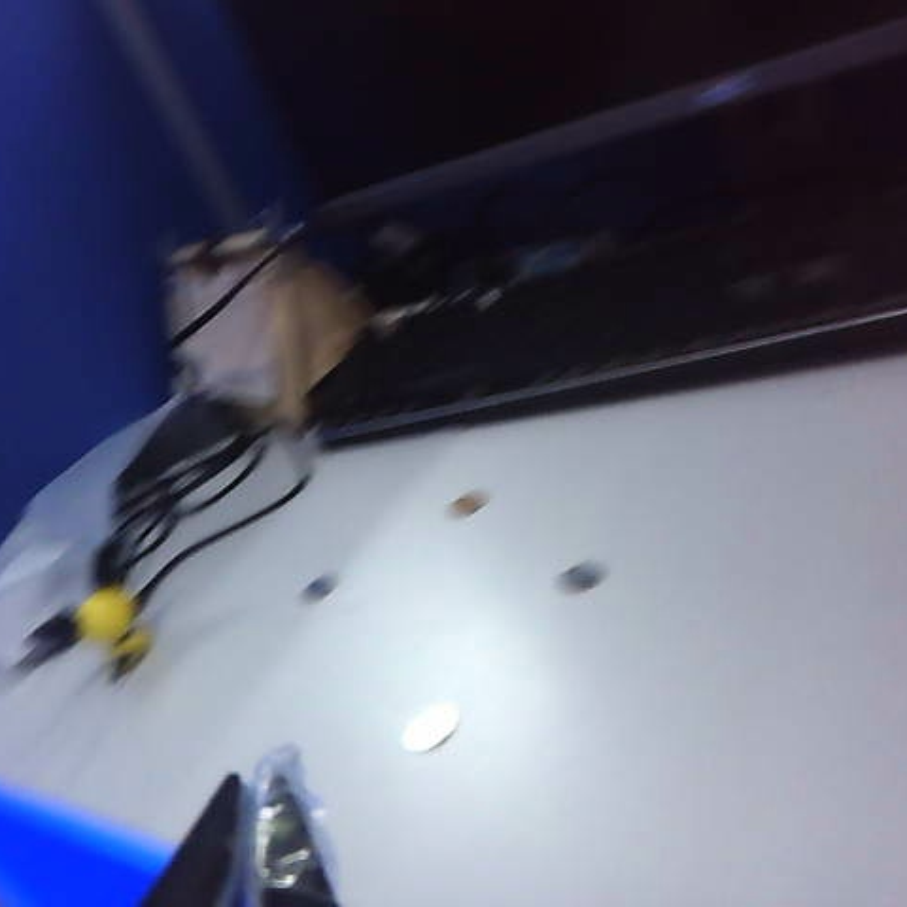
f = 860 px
Straight-line range from the fingertips to the doll at (x=106, y=615): 40.6cm.
Along where the gripper points, the separation between its tips and the coin at (x=471, y=503) is 34.4cm.
Lining my fingers up with the coin at (x=471, y=503) takes a sideways move of 8.1cm to the right.
